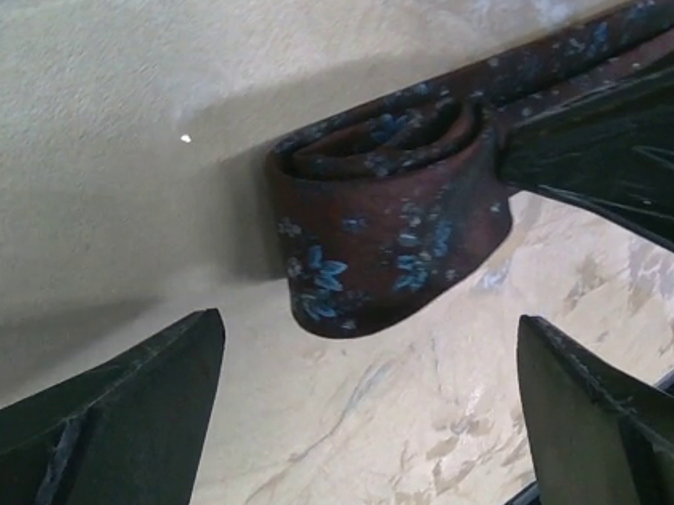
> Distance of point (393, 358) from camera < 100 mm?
No
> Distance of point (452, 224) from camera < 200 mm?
Yes
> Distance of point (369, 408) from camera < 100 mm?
No
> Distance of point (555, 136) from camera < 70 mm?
No
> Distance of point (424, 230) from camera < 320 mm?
Yes
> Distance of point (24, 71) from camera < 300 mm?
Yes
